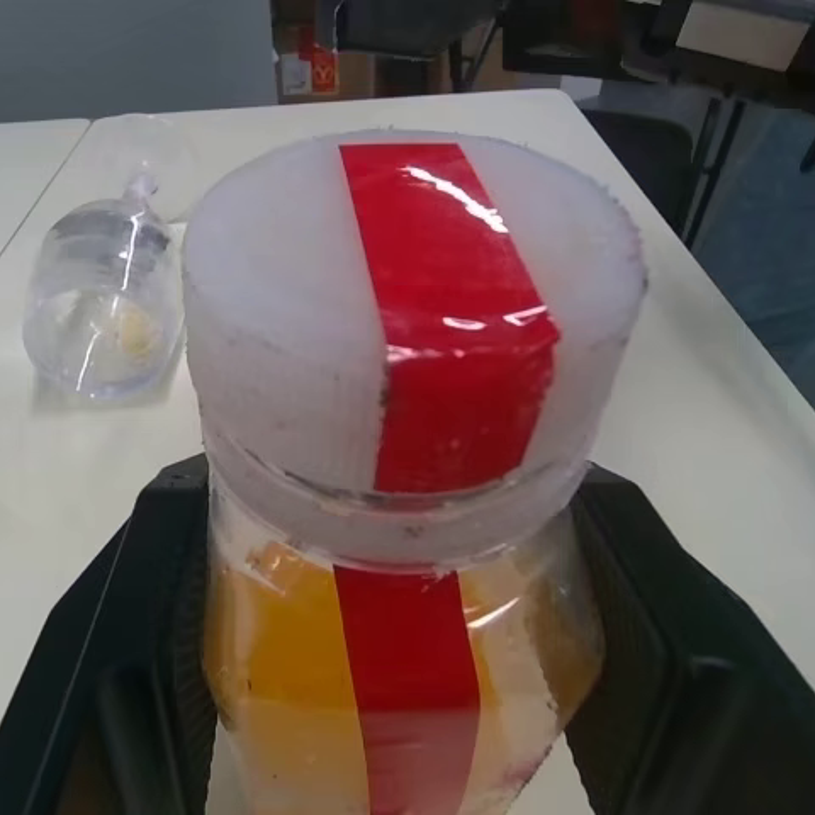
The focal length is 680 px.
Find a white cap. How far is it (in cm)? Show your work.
Pixel: (411, 301)
Edge pixels: (189, 347), (622, 347)
Apparent size = 622 - 189 = 433 px
Actual size: about 3.7 cm
Distance from the camera = focal length * actual size / apparent size = 680 * 3.7 / 433 = 5.8 cm
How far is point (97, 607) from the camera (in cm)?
6.1
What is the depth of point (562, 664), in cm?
6.5
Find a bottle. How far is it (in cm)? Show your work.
Pixel: (364, 652)
Edge pixels: (211, 472), (583, 472)
Apparent size = 583 - 211 = 372 px
Actual size: about 3.5 cm
Distance from the camera = focal length * actual size / apparent size = 680 * 3.5 / 372 = 6.4 cm
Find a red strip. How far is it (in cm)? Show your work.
Pixel: (408, 649)
Edge pixels: (354, 697), (475, 678)
Apparent size = sqrt((475 - 354)^2 + (697 - 678)^2) = 122 px
Actual size: about 1.1 cm
Distance from the camera = focal length * actual size / apparent size = 680 * 1.1 / 122 = 6.1 cm
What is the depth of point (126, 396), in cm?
29.6
